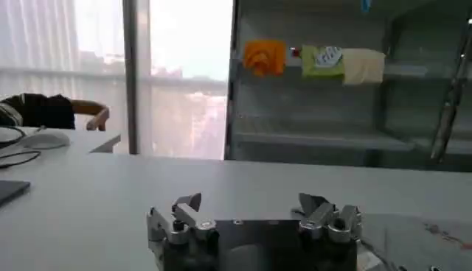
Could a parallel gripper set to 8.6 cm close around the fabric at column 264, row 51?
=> no
